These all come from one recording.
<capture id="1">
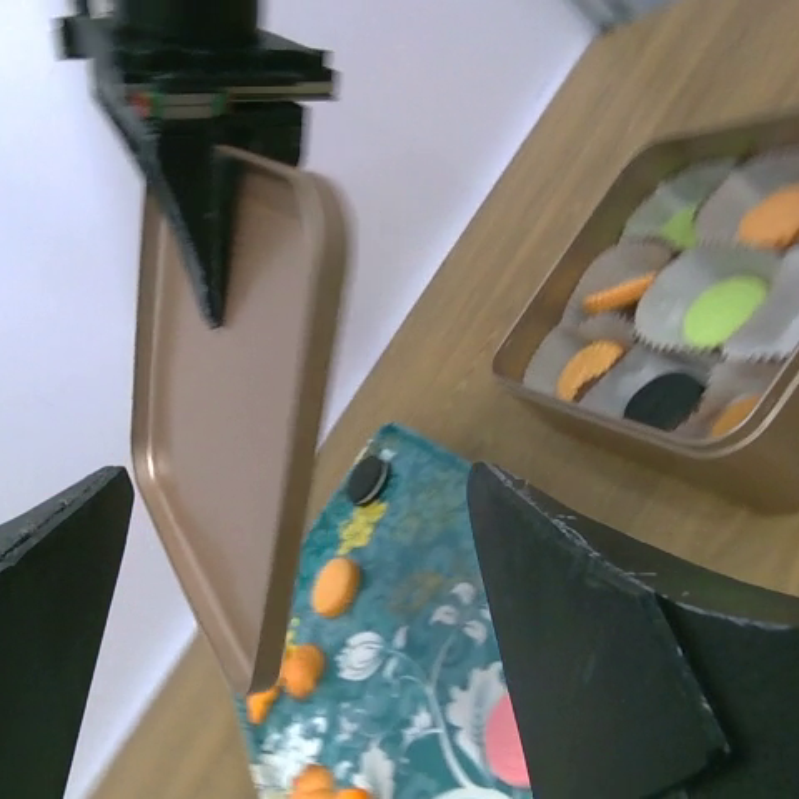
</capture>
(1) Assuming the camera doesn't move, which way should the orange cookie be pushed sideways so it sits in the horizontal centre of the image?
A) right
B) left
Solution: B) left
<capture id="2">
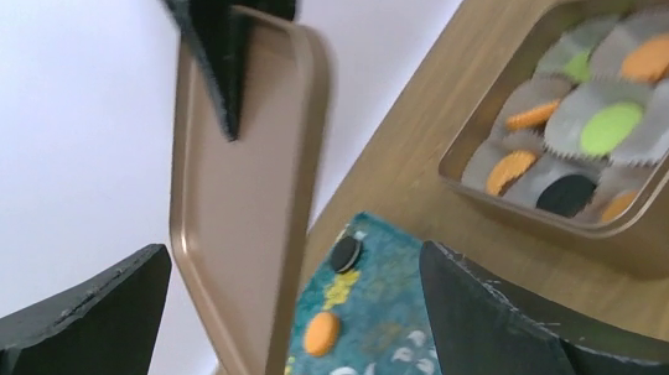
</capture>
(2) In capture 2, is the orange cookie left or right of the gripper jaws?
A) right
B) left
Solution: A) right
